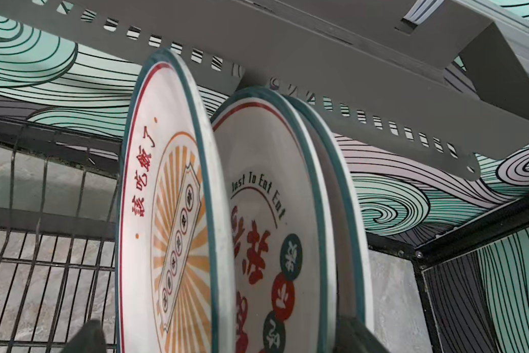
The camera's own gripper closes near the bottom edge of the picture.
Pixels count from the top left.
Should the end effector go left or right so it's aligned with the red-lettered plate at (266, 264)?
Right.
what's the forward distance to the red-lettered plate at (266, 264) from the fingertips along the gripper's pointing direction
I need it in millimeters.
Approximately 51 millimeters.
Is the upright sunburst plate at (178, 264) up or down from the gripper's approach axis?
Down.
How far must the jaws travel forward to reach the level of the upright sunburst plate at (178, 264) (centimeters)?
Approximately 6.3 centimeters.
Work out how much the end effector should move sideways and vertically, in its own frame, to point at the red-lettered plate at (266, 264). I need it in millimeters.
22 millimeters to the right, then 25 millimeters down.
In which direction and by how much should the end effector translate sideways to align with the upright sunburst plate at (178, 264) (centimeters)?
1.9 centimeters to the left.
